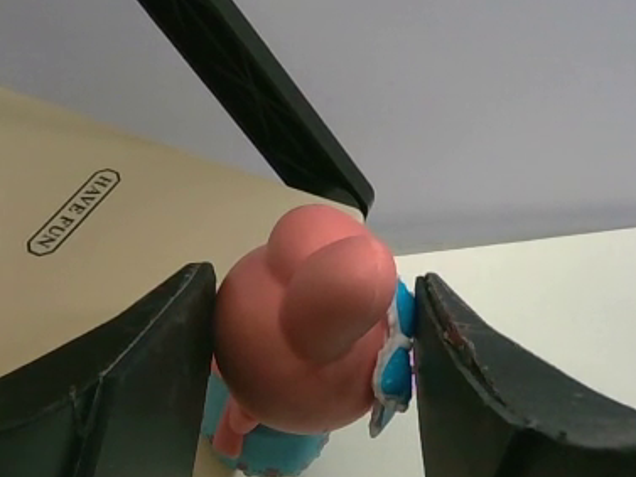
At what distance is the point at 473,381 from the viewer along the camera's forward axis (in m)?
0.09

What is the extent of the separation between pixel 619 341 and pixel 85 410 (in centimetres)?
50.8

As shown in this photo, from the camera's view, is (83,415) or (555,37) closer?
(83,415)

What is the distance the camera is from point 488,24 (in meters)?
0.44

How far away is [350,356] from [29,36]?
36.1 centimetres

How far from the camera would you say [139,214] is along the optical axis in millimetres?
215

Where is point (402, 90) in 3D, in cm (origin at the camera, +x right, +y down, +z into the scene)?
(5.9, -10.4, 46.2)

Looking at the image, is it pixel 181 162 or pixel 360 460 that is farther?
pixel 360 460

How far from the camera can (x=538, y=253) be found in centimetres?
56.8

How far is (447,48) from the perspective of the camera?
17.52 inches

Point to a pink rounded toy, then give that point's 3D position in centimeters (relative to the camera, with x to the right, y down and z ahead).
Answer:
(304, 337), at (-0.2, 1.8, 12.3)

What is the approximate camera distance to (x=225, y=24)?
8.28 inches

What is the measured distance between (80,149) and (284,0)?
0.21 m

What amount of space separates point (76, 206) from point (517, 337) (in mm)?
374

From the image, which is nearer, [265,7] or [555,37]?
[265,7]

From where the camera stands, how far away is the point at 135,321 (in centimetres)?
11.0

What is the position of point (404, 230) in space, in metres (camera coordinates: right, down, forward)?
(0.074, -0.008, 0.569)

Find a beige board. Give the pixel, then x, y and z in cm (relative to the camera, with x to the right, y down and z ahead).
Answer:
(0,253), at (-9.4, 0.4, 19.7)

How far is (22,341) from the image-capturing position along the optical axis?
0.18 m
